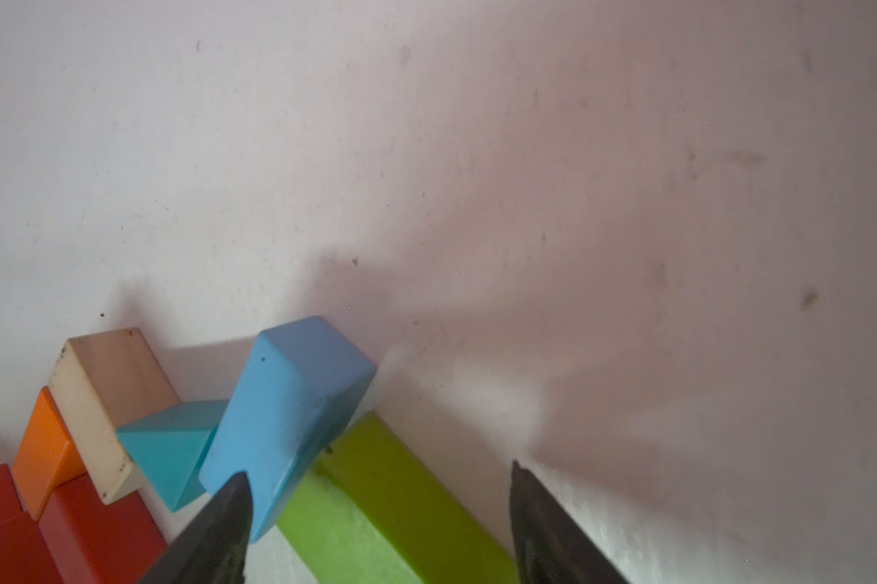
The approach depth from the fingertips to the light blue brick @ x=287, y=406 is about 1.9 centimeters.
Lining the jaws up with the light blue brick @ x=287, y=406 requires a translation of 2.9 centimeters to the left and 0.8 centimeters up.
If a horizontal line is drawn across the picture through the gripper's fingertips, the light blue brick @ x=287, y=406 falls above it.
